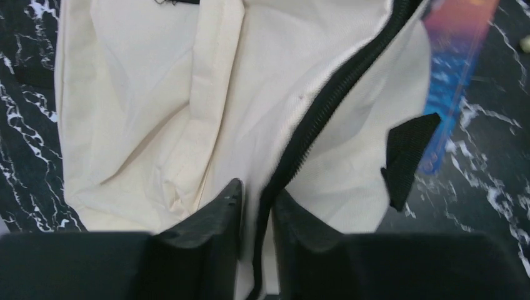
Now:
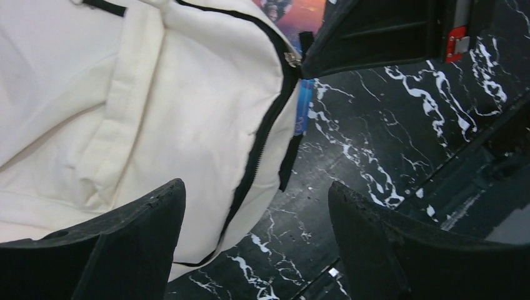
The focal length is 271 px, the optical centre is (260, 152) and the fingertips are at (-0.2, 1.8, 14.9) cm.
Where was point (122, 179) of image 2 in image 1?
[202, 184]
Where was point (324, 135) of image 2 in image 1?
[461, 173]
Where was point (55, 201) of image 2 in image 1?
[154, 201]
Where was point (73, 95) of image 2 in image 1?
[161, 96]
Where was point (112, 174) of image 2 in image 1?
[194, 179]
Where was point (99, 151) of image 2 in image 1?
[184, 152]
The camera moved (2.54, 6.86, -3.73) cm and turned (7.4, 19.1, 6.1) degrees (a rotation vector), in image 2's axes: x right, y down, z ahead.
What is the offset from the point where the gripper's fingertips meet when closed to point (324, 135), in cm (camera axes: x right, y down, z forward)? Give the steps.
Match in image 1: (461, 173)
Lens distortion: small
With the camera's turn undone = (461, 173) rotated by (-7.4, -19.1, -6.1) degrees = (349, 189)
Disparity in y = 189 - 135 = 54 px
Pixels from centre = 189 - 152 = 37 px
Depth = (focal length · move down - pixels from centre · move ahead) / disparity = (271 · 6.86 - 37 · (-3.73)) / 54 = (1859.06 - (-138.01)) / 54 = 1997.07 / 54 = 37.0 cm
Right of the camera = (x - centre x) · depth / focal length = (324 - 260) · 37.0 / 271 = 8.7 cm
Down from the camera = (y - centre y) · depth / focal length = (135 - 152) · 37.0 / 271 = -2.3 cm
Offset = (right, down, depth) - fingertips = (8.7, -2.3, 37.0) - (-0.2, 1.8, 14.9) = (8.9, -4.1, 22.1) cm
Would the fingertips close on that exact spot? no
